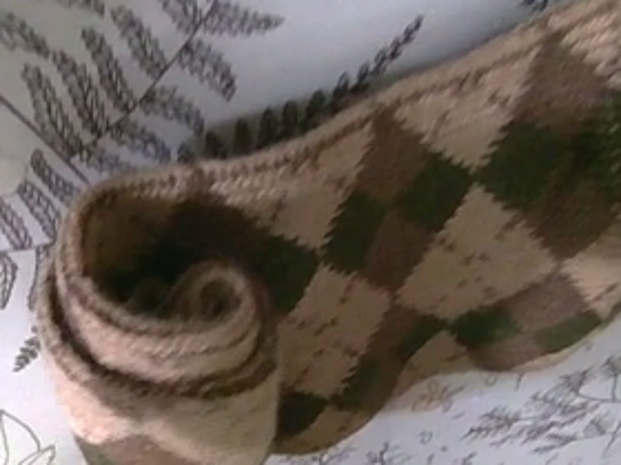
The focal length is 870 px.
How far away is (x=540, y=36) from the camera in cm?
12.2

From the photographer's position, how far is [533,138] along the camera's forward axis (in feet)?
0.43

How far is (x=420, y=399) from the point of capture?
206 millimetres

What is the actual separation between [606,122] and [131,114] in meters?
0.07

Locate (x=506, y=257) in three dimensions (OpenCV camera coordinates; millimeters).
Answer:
(31, 4, 146)

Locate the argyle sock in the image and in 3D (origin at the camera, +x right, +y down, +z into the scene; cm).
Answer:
(331, 226), at (0.3, -0.1, 12.3)

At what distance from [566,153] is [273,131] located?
0.04 meters

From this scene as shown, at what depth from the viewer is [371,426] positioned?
20.5 centimetres

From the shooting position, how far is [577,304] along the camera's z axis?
0.16 meters

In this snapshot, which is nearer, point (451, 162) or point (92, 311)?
point (92, 311)

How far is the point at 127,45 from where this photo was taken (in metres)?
0.10

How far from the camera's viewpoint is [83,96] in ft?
0.33

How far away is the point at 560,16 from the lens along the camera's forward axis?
0.12m

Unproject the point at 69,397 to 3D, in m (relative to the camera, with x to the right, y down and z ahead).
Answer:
(-0.030, 0.021, 0.106)

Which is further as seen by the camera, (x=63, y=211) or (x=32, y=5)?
(x=63, y=211)

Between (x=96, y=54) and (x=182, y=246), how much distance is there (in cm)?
2.9

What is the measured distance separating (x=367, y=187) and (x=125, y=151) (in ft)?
0.11

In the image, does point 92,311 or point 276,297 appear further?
point 276,297
